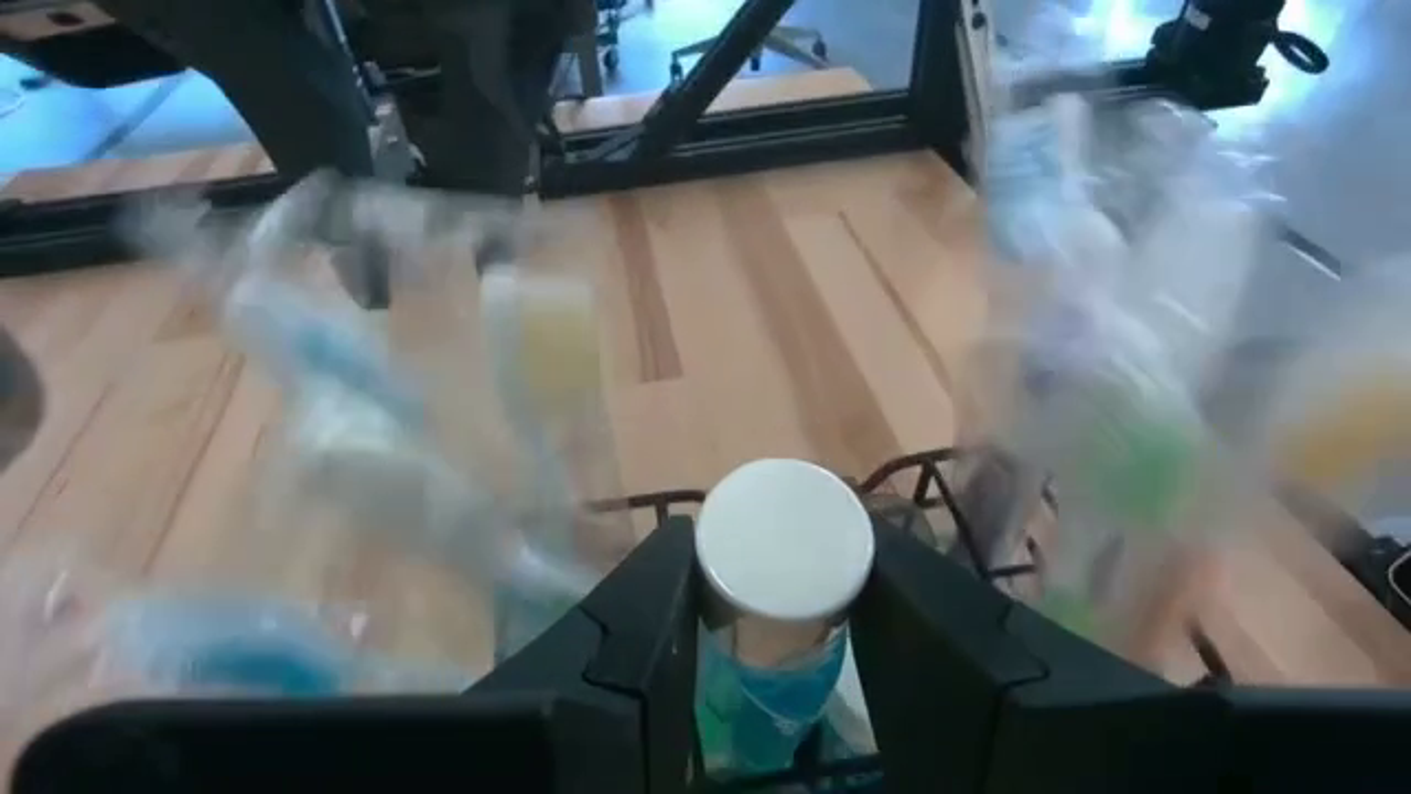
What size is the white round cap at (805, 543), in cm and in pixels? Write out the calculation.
Physical size ≈ 2.2 cm
Endpoints: (697, 525), (871, 554)
Size in pixels = sqrt((871 - 697)^2 + (554 - 525)^2) = 176 px
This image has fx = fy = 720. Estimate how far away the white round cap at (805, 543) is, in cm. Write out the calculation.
Distance = focal length * physical size / size in pixels = 720 * 2.2 / 176 = 9.0 cm
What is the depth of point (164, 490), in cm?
33.7
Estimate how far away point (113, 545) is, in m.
0.314
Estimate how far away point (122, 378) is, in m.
0.401
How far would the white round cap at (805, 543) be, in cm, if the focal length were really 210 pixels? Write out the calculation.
Distance = focal length * physical size / size in pixels = 210 * 2.2 / 176 = 2.6 cm
